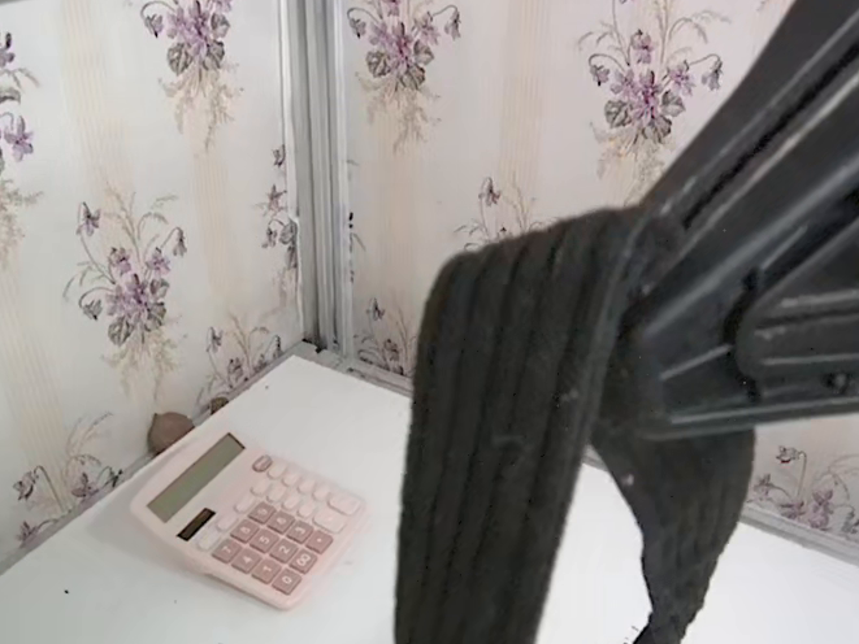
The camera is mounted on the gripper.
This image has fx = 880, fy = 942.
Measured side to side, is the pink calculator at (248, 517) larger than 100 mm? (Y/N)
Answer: Y.
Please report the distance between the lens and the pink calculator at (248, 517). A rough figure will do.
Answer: 672 mm.
